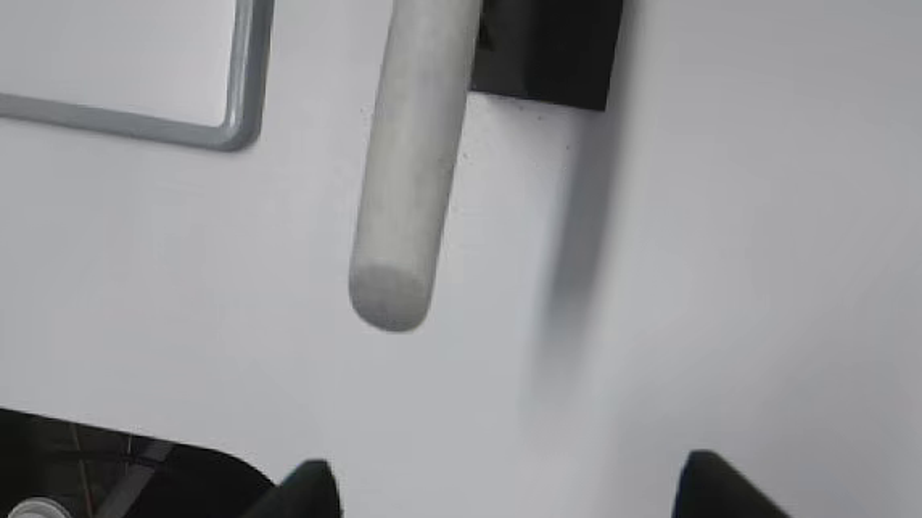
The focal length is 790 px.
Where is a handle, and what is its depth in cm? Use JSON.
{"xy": [430, 44], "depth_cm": 16.9}
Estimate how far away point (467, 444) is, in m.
0.330
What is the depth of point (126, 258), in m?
0.329
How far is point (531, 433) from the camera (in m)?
0.327
